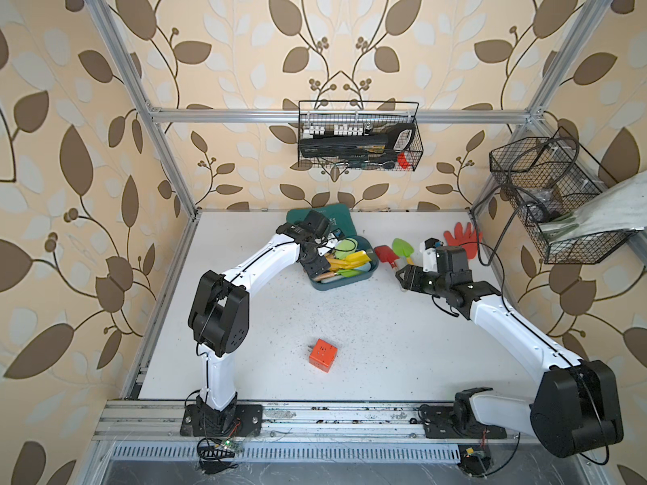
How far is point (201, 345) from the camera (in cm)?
55.1
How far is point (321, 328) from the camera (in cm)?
91.6
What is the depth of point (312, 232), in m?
0.722
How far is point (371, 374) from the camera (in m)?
0.839
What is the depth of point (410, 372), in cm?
84.0
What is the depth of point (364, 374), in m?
0.836
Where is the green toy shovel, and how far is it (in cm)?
(403, 249), 108.0 cm
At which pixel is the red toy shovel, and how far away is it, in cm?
(384, 253), 108.8 cm
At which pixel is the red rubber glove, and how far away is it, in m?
(460, 238), 1.141 m
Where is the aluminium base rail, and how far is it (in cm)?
(322, 418), 76.5 cm
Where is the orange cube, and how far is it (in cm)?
(323, 355), 80.8 cm
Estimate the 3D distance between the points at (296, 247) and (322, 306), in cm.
39.0
